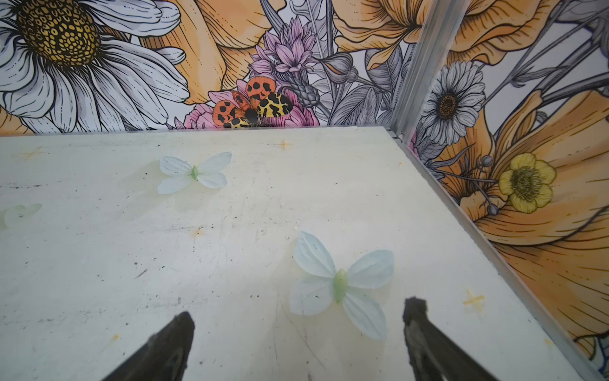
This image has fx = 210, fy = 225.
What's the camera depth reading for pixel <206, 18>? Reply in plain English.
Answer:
Relative to the camera, pixel <206, 18> sits at a depth of 315 millimetres.
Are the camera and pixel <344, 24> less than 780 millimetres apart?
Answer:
yes
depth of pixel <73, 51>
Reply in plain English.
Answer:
From the look of it, pixel <73, 51> is 319 millimetres from the camera.
